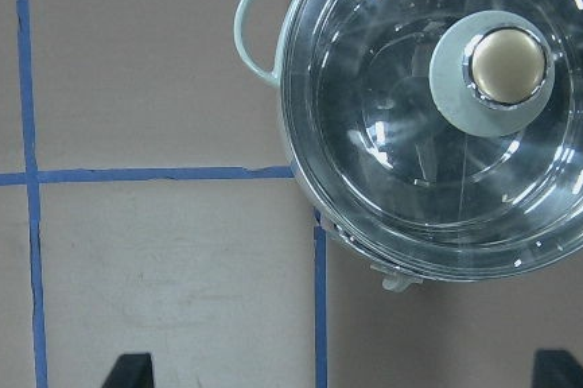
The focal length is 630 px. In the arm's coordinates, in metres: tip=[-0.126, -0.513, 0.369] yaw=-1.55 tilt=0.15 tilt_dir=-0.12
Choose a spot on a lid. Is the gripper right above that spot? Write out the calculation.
Lid: at (478, 59)
Where the gripper would land: (311, 235)
Gap right in the picture ~ 0.082 m
Gap up in the picture ~ 0.108 m
Picture right, in the arm's axes = (cos(yaw), sin(yaw)) = (cos(-1.55), sin(-1.55)) = (0.021, -1.000)
Picture up, in the arm's axes = (-sin(yaw), cos(yaw)) = (1.000, 0.021)
Move = gap right * picture right + gap up * picture up = 0.082 * (0.021, -1.000) + 0.108 * (1.000, 0.021) = (0.110, -0.080) m
Goal = tip + move = (-0.126, -0.513) + (0.110, -0.080) = (-0.016, -0.593) m
Length of the move = sqrt(0.110**2 + (-0.080)**2) = 0.136 m
Lined up (within 0.02 m)? 0.136 >= 0.02, so no
